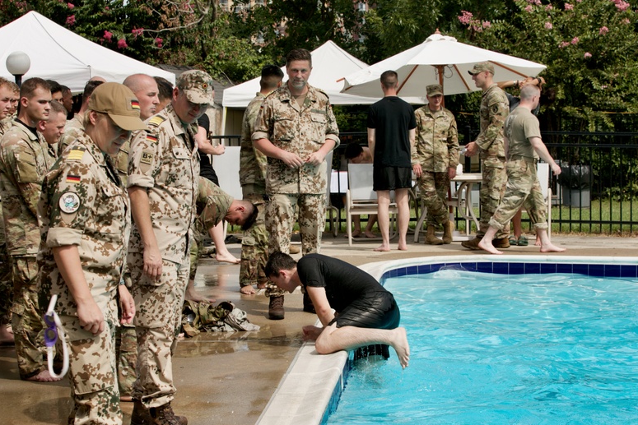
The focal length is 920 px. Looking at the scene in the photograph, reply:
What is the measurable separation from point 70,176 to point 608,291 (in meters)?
7.84

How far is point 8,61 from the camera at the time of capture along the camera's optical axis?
9.81 m

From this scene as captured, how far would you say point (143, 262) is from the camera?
4.78 m

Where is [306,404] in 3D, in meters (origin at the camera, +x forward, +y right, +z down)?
(5.18, -0.07, 1.09)

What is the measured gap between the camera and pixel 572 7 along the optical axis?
19010 millimetres

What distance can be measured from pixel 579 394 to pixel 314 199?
2.71 m

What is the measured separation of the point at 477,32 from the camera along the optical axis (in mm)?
20004

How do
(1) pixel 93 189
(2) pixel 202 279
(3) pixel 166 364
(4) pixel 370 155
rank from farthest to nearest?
(4) pixel 370 155 > (2) pixel 202 279 > (3) pixel 166 364 > (1) pixel 93 189

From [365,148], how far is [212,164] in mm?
2572

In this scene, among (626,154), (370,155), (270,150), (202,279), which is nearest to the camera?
(270,150)

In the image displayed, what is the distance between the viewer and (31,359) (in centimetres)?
605

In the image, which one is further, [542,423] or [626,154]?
[626,154]

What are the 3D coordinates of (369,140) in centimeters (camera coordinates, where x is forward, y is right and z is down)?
(1189, 65, -93)

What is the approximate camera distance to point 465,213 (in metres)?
13.5

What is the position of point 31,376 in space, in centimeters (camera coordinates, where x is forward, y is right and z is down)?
(608, -189, 109)

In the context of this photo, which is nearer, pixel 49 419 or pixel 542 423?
pixel 49 419

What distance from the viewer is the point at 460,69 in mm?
14747

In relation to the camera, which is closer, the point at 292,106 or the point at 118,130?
the point at 118,130

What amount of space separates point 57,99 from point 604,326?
17.8ft

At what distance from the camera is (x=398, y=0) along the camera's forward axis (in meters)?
20.3

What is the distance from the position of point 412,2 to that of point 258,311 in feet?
45.0

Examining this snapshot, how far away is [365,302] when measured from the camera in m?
6.59

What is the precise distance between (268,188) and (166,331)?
318cm
